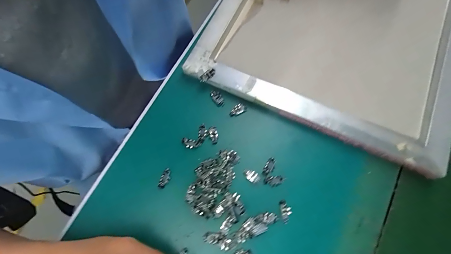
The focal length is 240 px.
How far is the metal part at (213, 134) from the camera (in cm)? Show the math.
Edge pixels: (210, 126), (215, 144)
Real size ≈ 2.5 cm
Size in the image = sqrt((215 - 210)^2 + (144 - 126)^2) = 19 px
Depth = focal length * real size / size in the image = 240 * 2.5 / 19 = 31.6 cm
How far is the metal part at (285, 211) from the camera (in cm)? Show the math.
Edge pixels: (281, 200), (286, 223)
Real size ≈ 3.0 cm
Size in the image = sqrt((286 - 281)^2 + (223 - 200)^2) = 24 px
Depth = focal length * real size / size in the image = 240 * 3.0 / 24 = 30.0 cm
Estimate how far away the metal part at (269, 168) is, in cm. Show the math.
Edge pixels: (274, 158), (264, 176)
Real size ≈ 2.8 cm
Size in the image = sqrt((274 - 264)^2 + (176 - 158)^2) = 21 px
Depth = focal length * real size / size in the image = 240 * 2.8 / 21 = 32.0 cm
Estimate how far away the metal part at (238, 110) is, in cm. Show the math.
Edge pixels: (230, 116), (244, 105)
Real size ≈ 2.6 cm
Size in the image = sqrt((244 - 230)^2 + (116 - 105)^2) = 18 px
Depth = focal length * real size / size in the image = 240 * 2.6 / 18 = 34.7 cm
